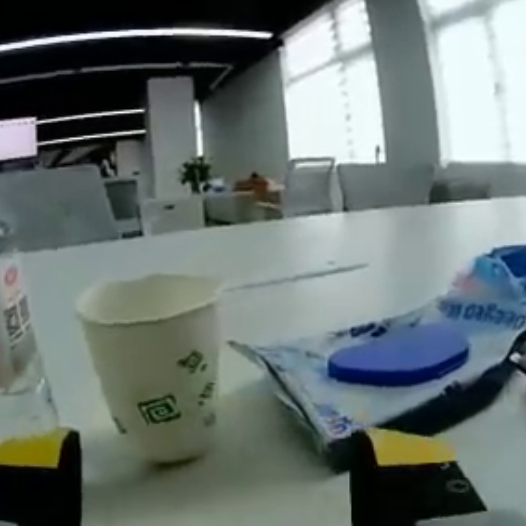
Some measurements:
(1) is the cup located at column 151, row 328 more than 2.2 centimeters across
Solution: Yes
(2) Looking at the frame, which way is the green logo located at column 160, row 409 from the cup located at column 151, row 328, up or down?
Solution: Down
